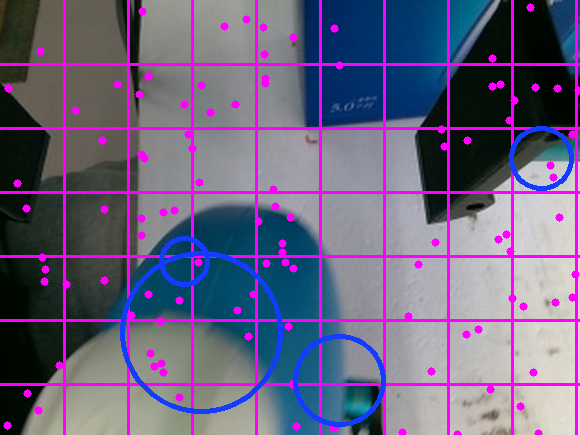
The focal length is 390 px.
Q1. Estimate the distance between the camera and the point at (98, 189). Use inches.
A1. The camera is 15.5 in from the point at (98, 189).

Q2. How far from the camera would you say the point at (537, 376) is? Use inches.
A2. It's about 10.6 in away.

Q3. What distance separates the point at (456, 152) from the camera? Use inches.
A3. It's roughly 3.3 in from the lens.

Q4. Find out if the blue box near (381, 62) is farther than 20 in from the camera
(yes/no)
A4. No

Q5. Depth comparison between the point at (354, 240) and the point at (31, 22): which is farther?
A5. The point at (31, 22) lies farther out.

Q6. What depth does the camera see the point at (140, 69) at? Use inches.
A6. Estimated at 13.7 in.

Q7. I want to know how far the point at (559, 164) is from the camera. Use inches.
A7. Its depth is about 12.1 in.

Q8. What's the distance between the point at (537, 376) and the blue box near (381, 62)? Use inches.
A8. 9.0 in or so.

